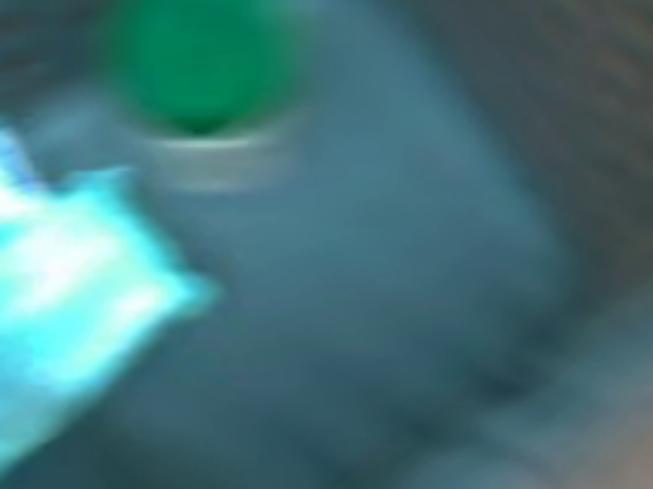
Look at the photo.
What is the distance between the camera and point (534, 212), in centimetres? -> approx. 50.2 centimetres
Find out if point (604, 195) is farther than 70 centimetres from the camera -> nope
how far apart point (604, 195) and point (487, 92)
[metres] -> approx. 0.079 metres
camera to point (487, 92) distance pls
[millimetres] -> approx. 491 millimetres
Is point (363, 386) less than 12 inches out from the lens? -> nope
